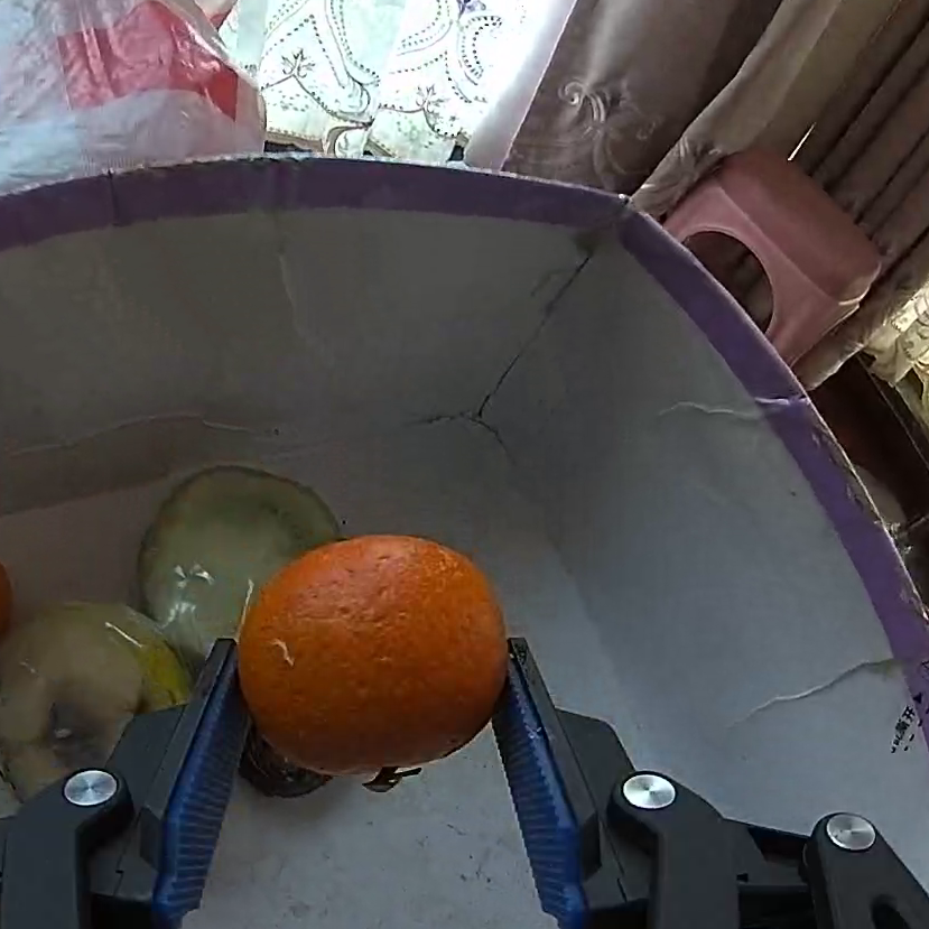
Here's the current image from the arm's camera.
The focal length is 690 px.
If the pink stool located at (817, 259) got shoved away from the fruit located at (369, 653), would it move to the right from the camera's view? Yes
With pixel x growing to the right, is the x of the pink stool located at (817, 259) minus the x of the fruit located at (369, 653) positive or negative? Positive
